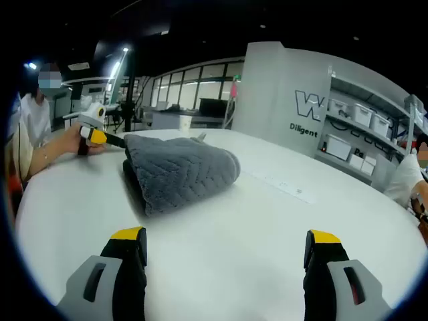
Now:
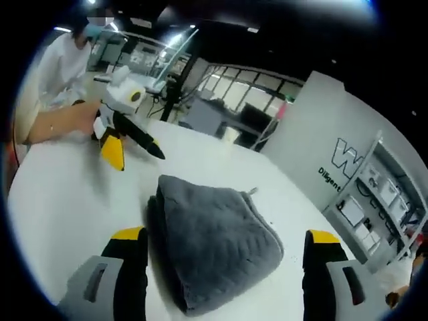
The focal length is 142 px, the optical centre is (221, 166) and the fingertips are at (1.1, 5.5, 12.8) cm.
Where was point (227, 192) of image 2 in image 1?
[178, 139]
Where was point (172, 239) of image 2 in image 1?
[137, 168]
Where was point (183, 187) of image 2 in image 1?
[140, 140]
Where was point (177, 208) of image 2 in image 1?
[138, 152]
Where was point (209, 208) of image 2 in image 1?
[162, 145]
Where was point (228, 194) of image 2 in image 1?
[178, 139]
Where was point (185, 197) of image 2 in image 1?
[143, 144]
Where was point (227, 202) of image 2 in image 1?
[177, 143]
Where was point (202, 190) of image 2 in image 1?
[156, 140]
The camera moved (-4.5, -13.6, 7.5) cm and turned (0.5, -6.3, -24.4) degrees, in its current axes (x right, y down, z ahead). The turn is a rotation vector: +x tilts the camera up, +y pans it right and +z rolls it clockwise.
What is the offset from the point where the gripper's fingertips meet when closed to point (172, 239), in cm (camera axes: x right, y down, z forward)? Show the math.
In image 1: (137, 168)
Lens distortion: too large to triangulate
Estimated depth ~ 13.6 cm
Right of the camera ~ -5.4 cm
Down from the camera ~ 8.1 cm
Offset = (right, down, depth) - fingertips = (-5.4, 8.1, 13.6) - (1.1, 5.5, 12.8) = (-6.5, 2.6, 0.8) cm
Between the fingers? no
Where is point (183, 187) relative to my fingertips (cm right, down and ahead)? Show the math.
In image 1: (140, 140)
Lens distortion: too large to triangulate
Estimated depth ~ 18.9 cm
Right of the camera ~ -5.2 cm
Down from the camera ~ 3.0 cm
Offset = (right, down, depth) - fingertips = (-5.2, 3.0, 18.9) - (1.1, 5.5, 12.8) = (-6.3, -2.5, 6.1) cm
Between the fingers? no
